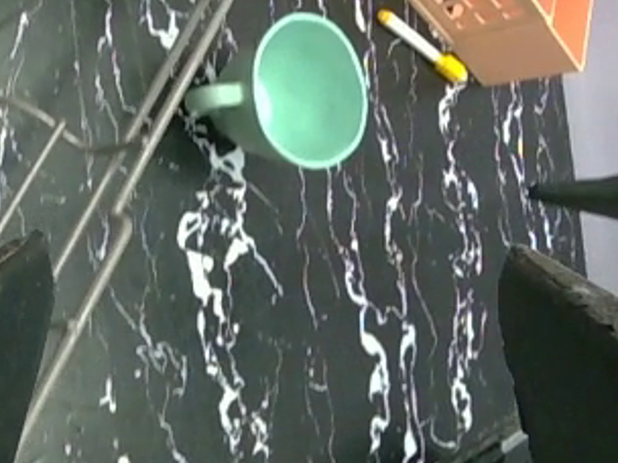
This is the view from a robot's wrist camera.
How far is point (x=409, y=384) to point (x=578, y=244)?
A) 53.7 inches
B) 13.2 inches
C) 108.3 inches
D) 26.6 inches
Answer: B) 13.2 inches
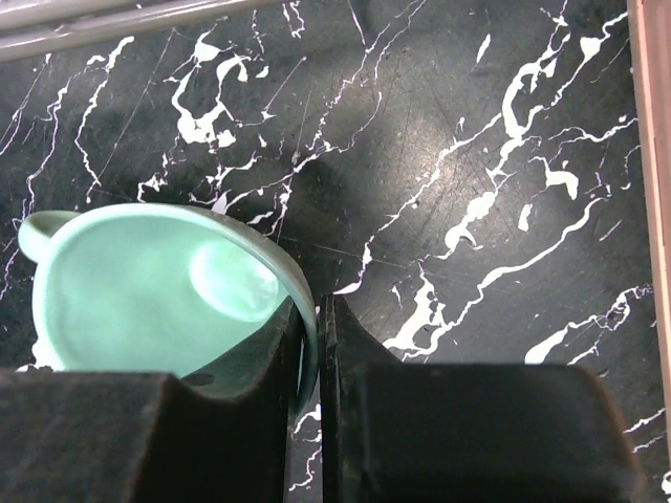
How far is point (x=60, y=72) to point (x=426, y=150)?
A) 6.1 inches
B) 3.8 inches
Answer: A) 6.1 inches
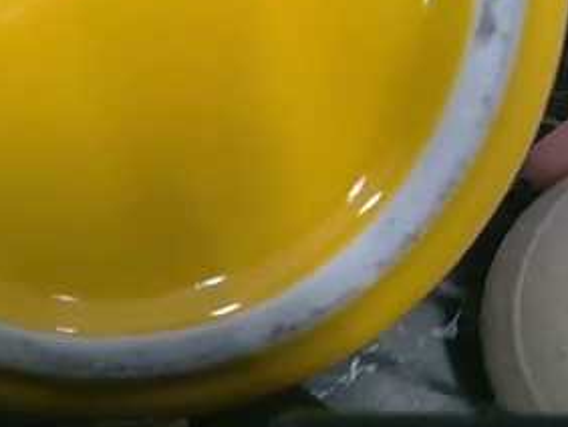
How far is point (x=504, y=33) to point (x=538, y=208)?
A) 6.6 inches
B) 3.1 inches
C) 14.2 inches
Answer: A) 6.6 inches
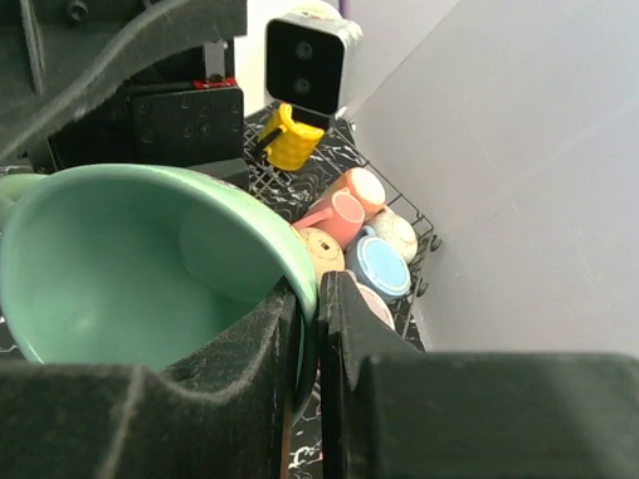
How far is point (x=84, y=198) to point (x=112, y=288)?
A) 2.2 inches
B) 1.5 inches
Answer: B) 1.5 inches
